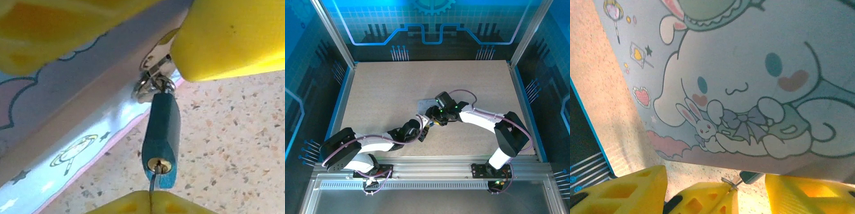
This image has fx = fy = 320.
### is the camera less than 0.3 m away from the table @ (x=279, y=158)
(Y/N)
Y

### Say the depth of the point at (x=219, y=61). Give it in metres.
Approx. 0.088 m

### Determine whether the point at (x=197, y=45) is located at a distance greater than 0.2 m from the camera. (Y/N)
N

